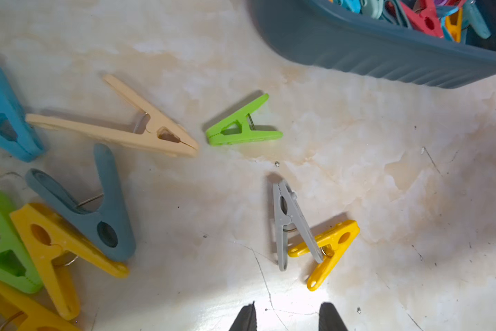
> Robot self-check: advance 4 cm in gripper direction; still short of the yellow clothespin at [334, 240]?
yes
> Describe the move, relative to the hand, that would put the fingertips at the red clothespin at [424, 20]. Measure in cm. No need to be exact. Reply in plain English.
11 cm right, 12 cm up and 16 cm forward.
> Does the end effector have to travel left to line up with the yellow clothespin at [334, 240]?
no
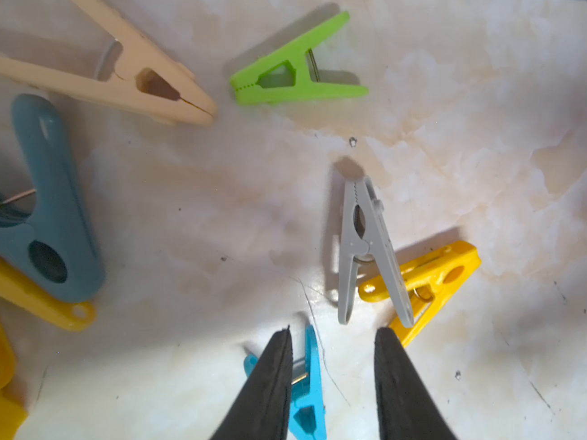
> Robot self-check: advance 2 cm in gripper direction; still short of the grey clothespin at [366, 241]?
yes
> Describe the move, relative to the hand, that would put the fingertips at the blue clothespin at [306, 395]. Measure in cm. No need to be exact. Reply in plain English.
1 cm left, 4 cm down and 1 cm forward.
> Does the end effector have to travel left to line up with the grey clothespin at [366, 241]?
no
